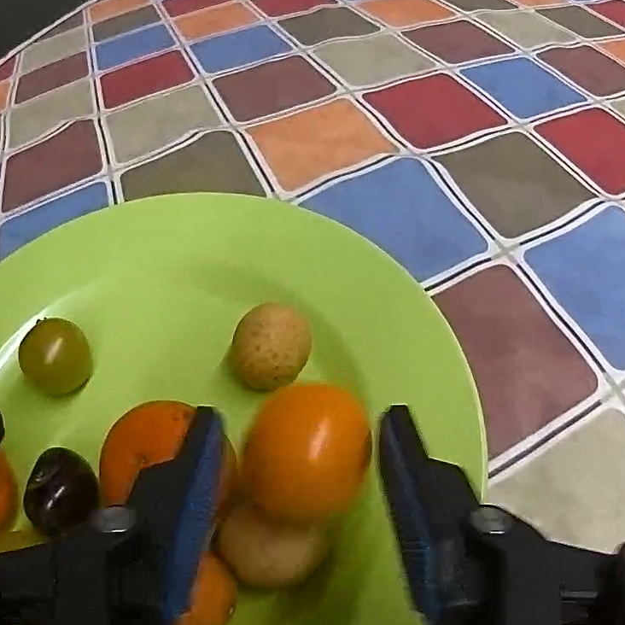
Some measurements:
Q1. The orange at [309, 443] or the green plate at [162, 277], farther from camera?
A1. The green plate

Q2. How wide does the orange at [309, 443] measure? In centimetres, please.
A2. 2.7 centimetres

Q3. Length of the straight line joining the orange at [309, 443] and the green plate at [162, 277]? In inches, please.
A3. 4.8 inches

